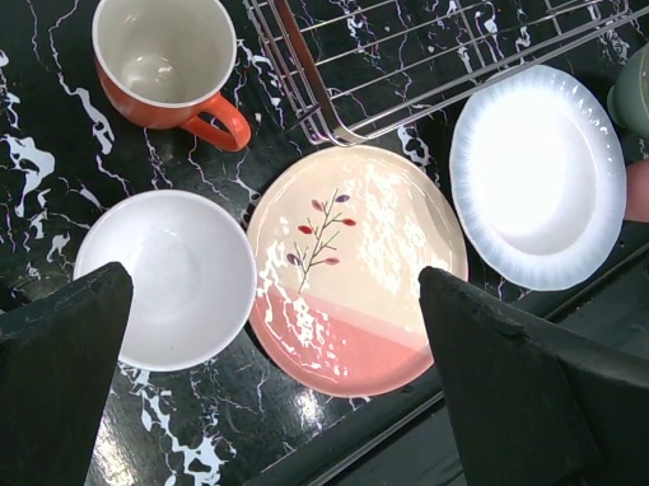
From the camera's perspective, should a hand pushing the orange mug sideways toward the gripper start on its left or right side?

Left.

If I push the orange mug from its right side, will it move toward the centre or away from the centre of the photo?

Away from the centre.

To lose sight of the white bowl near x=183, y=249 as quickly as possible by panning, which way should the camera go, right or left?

Right.

